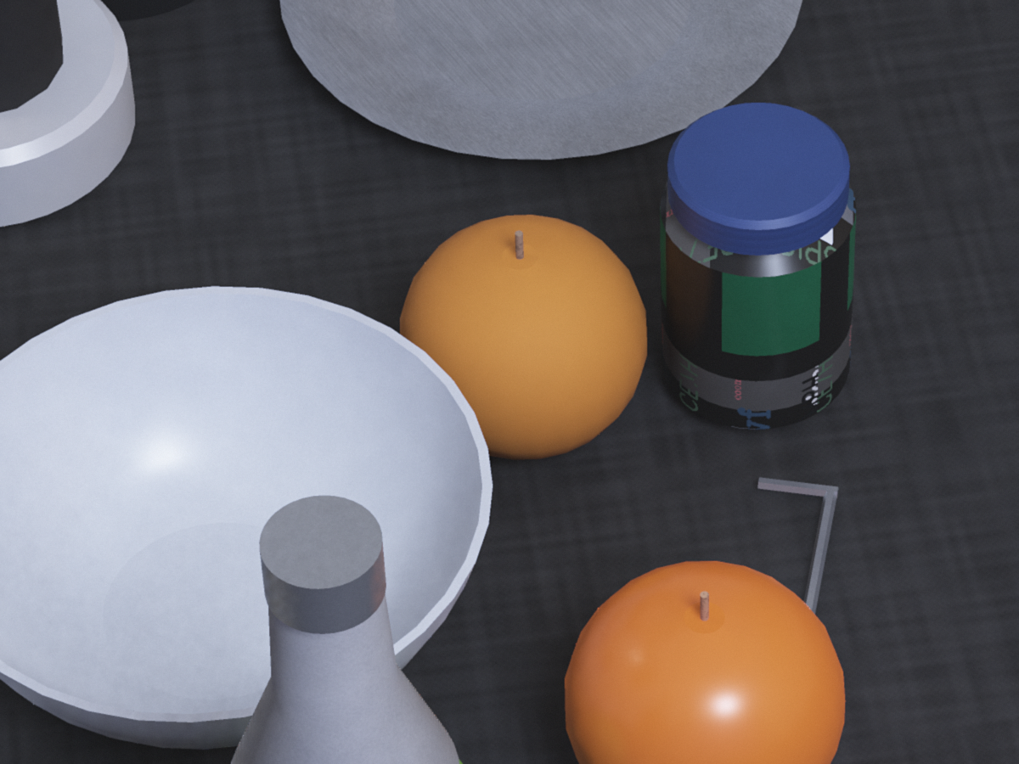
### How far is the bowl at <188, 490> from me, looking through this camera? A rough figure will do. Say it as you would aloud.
one hundred thirty-six centimetres

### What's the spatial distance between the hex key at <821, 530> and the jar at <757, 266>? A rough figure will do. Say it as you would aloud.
nine centimetres

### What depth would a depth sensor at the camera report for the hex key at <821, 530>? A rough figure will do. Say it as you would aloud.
one hundred thirty-four centimetres

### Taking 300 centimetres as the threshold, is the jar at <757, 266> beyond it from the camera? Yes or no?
no

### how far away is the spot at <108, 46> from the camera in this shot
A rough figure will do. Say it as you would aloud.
one hundred forty-six centimetres

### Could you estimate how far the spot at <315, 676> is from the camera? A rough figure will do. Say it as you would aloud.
one hundred six centimetres

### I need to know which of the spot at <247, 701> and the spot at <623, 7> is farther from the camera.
the spot at <623, 7>

